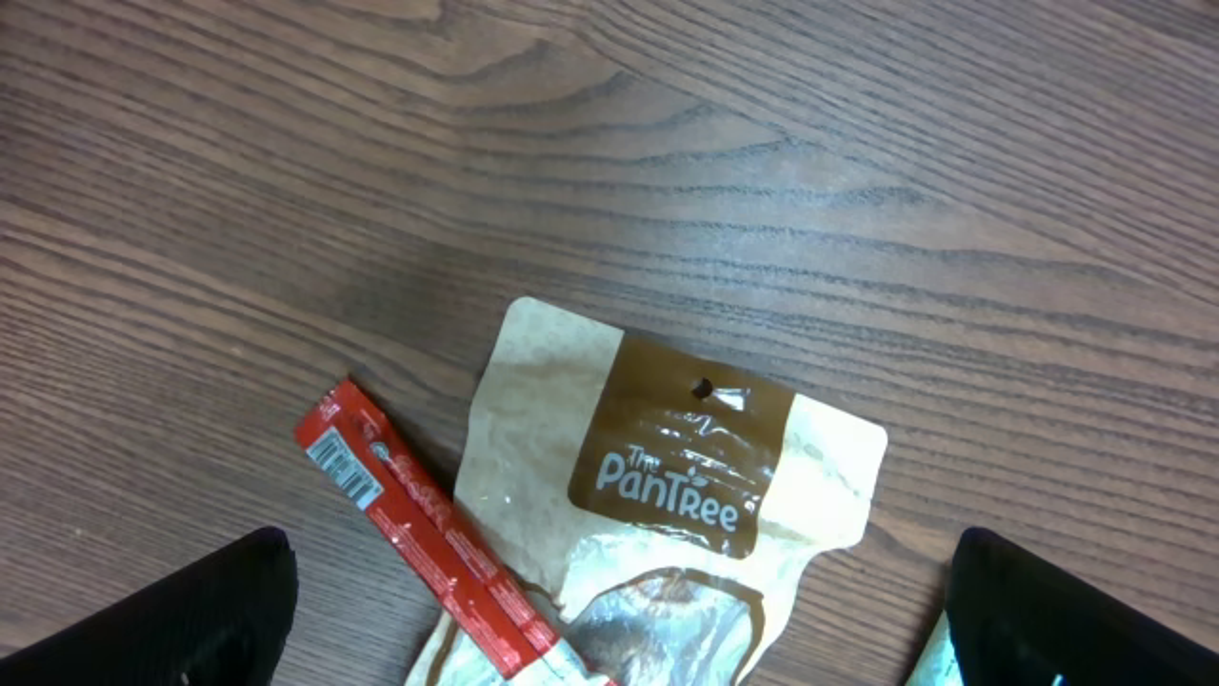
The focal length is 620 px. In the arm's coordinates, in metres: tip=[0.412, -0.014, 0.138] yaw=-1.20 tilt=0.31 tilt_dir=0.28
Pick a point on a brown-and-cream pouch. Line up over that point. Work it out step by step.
Brown-and-cream pouch: at (661, 479)
Spot straight below the gripper: (598, 387)
Offset right in the image ≈ 0.023 m
Offset up in the image ≈ -0.030 m
Image right, in the arm's axes = (cos(yaw), sin(yaw)) = (cos(-1.20), sin(-1.20)) = (0.362, -0.932)
Image up, in the arm's axes = (-sin(yaw), cos(yaw)) = (0.932, 0.362)
Move = offset right × image right + offset up × image up = 0.023 × (0.362, -0.932) + (-0.030) × (0.932, 0.362) = (-0.020, -0.032) m
New position = tip + move = (0.412, -0.014) + (-0.020, -0.032) = (0.392, -0.046) m
Length of the move = √((-0.020)² + (-0.032)²) = 0.038 m
Lined up to begin with (within 0.02 m)? 0.038 ≥ 0.02, so no
